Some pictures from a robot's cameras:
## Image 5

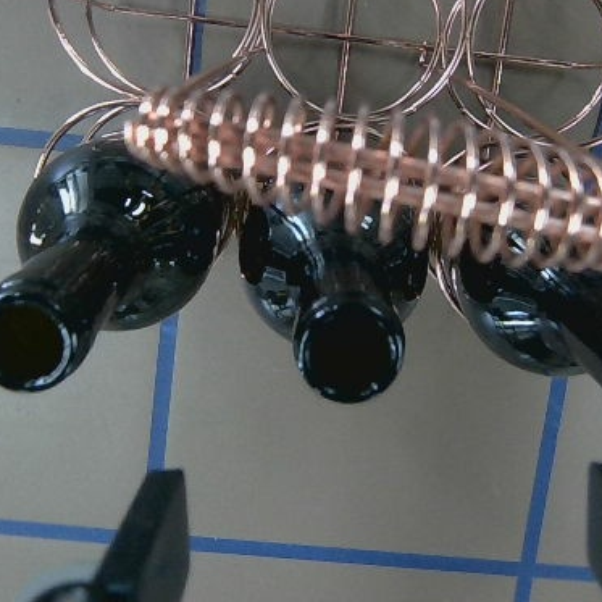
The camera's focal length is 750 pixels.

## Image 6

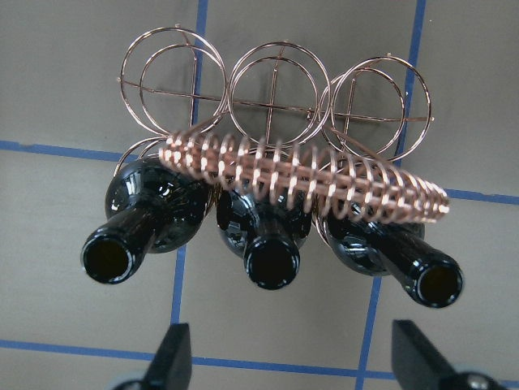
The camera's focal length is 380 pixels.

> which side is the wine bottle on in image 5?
left
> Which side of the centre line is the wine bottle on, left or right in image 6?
left
